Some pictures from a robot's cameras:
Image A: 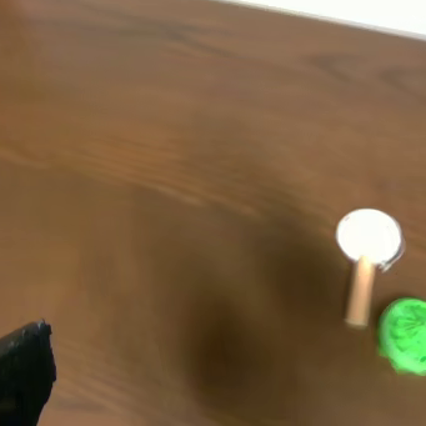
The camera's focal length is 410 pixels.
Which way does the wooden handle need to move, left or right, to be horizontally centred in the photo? left
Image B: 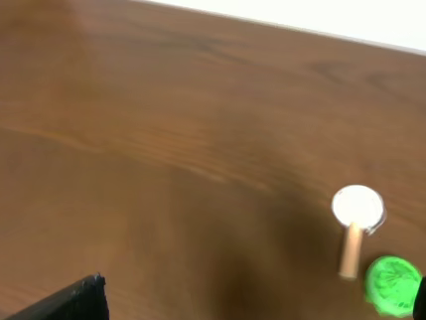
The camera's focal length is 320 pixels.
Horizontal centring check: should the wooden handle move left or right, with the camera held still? left
